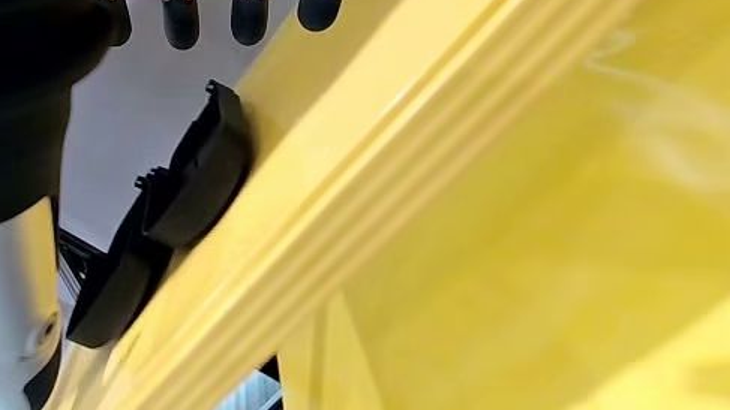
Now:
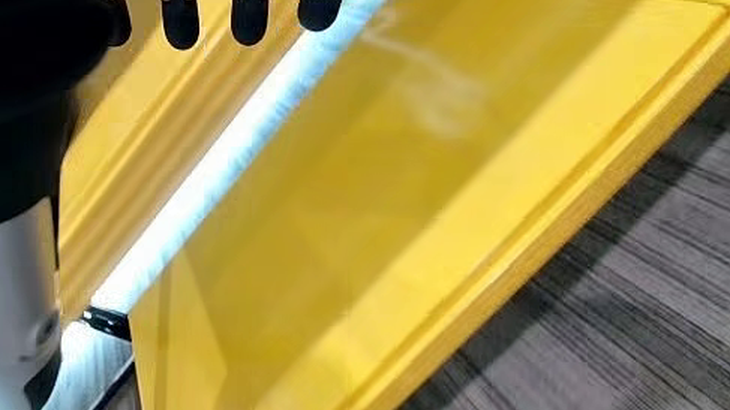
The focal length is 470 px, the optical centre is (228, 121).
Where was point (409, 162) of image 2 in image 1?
[667, 226]
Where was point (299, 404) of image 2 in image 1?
out of view
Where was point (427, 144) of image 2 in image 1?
[697, 204]
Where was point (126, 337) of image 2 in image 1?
[274, 376]
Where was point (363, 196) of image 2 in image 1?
[591, 263]
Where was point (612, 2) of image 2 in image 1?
out of view
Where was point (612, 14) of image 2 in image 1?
out of view
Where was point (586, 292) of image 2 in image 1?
out of view
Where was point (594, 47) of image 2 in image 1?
out of view
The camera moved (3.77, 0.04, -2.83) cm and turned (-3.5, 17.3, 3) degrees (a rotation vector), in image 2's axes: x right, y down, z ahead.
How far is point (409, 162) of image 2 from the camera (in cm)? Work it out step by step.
Match in image 1: (667, 226)
Lens distortion: small
Corrected for the turn = (667, 226) rotated by (3.5, -17.3, -3) degrees = (455, 164)
Parallax in x = 455 - 409 = 46 px
Pixels from centre = 455 - 228 = 227 px
Depth = (focal length · move right - pixels from centre · move ahead) / parallax = (470 · 3.77 - 227 · (-2.83)) / 46 = (1771.9 - (-642.41)) / 46 = 2414.31 / 46 = 52.5 cm
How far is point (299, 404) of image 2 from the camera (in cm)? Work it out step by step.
Match in image 1: out of view, so can't triangulate
Depth ≈ 52.7 cm
